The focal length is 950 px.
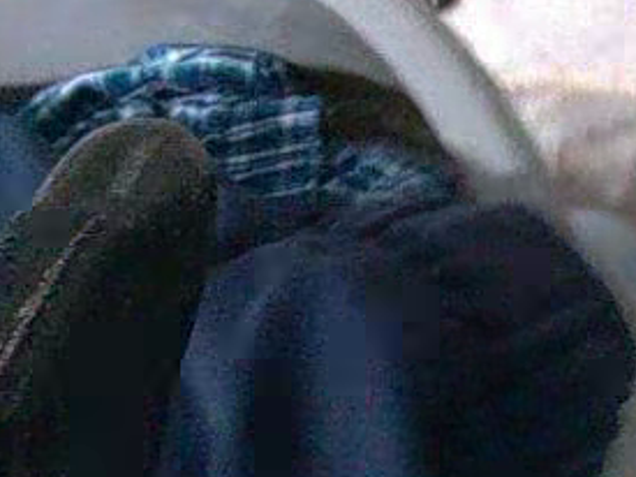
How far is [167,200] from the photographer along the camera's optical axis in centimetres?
8.9

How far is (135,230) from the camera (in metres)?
0.081

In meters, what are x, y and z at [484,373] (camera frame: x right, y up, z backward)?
(0.026, -0.021, -0.147)

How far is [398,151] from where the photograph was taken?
27.1cm

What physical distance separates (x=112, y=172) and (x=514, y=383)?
0.085 m

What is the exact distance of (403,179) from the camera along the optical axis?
259mm

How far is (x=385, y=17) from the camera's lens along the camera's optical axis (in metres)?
0.222

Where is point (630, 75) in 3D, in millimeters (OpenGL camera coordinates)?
(270, 140, -773)

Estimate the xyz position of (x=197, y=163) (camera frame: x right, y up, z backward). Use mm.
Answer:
(-12, 8, -100)

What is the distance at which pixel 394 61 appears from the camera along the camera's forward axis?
218mm

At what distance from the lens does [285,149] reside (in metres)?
0.280

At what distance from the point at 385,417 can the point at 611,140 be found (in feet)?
2.263

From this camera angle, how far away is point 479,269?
0.522 ft

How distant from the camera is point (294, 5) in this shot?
0.269 meters
